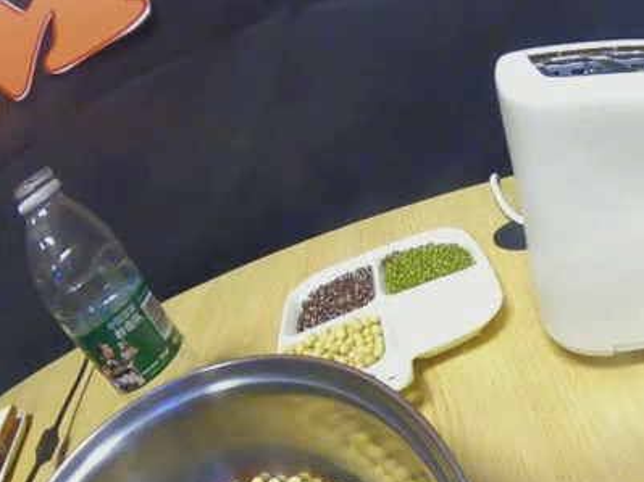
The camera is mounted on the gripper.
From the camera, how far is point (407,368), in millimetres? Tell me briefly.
The camera is separated from point (407,368) by 274 mm.

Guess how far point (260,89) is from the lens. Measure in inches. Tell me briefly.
The z-distance from the camera to point (260,89) is 23.9 in.

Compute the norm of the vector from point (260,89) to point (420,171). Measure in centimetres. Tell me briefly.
Between point (260,89) and point (420,171), the distance is 23.6 cm.

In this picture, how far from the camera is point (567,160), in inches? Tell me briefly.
In camera coordinates, point (567,160) has a depth of 7.7 in.

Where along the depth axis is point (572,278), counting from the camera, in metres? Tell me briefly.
Along the camera's viewing axis, point (572,278) is 0.218 m out.

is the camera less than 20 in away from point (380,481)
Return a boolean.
true

